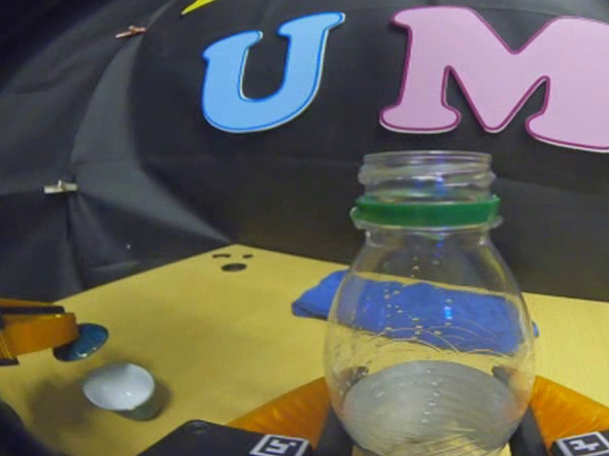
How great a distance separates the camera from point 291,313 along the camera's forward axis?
0.490 meters

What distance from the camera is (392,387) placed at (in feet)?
0.254

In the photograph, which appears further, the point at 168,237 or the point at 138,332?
the point at 168,237

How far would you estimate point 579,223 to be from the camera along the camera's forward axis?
0.426 meters

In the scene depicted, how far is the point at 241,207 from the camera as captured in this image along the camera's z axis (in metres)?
0.784

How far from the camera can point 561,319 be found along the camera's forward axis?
0.399 metres

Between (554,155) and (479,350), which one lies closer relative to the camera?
(479,350)

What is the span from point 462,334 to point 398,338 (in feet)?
0.053

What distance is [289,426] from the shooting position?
0.093 m

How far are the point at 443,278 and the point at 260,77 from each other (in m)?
0.702

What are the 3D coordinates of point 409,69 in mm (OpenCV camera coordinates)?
(151, -316, 508)

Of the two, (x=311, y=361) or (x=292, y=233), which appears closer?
(x=311, y=361)

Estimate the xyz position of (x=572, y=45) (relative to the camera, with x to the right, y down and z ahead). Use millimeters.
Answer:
(378, -371, 349)

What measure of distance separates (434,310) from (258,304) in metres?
0.476

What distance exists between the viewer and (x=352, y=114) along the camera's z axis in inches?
22.93

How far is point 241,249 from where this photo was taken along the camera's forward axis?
835mm

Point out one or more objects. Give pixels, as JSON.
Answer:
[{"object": "lid", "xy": [80, 343]}, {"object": "uncovered teacup", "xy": [121, 386]}]

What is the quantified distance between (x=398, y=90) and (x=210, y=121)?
0.429 metres
